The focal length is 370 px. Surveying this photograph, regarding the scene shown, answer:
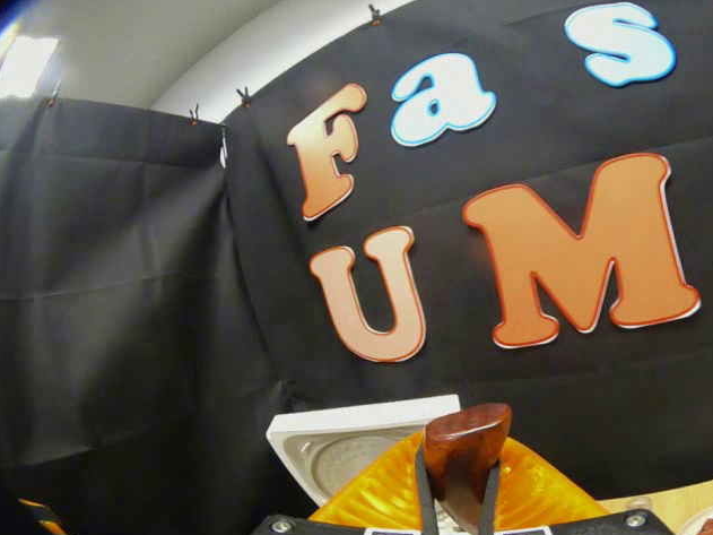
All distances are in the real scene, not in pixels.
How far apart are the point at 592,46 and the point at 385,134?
48.4 centimetres

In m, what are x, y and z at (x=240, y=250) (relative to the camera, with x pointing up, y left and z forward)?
(0.058, 0.366, 1.082)

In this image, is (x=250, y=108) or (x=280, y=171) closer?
(x=280, y=171)

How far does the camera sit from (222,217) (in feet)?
3.566

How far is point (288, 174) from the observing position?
95.0 cm

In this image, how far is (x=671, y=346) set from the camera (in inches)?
15.85

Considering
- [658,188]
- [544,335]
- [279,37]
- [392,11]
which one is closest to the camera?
[658,188]

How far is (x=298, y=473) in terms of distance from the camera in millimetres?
368

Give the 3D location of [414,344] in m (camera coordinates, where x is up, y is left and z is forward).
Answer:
(-0.180, -0.114, 0.721)

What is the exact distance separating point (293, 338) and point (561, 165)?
0.806 meters

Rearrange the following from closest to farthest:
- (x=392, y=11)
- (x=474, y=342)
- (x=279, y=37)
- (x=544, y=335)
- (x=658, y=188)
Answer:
(x=658, y=188) < (x=544, y=335) < (x=474, y=342) < (x=392, y=11) < (x=279, y=37)

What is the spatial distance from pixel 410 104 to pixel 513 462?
0.769 metres

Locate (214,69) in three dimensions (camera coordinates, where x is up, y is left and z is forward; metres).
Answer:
(0.918, 0.677, 1.238)

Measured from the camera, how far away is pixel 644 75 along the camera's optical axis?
394mm

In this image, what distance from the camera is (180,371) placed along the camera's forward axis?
2.686 ft

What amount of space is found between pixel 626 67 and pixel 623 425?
0.753 meters

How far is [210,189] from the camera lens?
1.084 meters

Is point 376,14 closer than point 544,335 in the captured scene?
No

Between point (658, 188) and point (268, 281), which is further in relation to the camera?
point (268, 281)

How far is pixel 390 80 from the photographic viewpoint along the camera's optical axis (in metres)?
0.736

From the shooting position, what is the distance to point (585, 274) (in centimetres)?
49.3

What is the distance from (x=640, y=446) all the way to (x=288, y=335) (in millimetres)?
892

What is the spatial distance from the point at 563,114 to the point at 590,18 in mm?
282
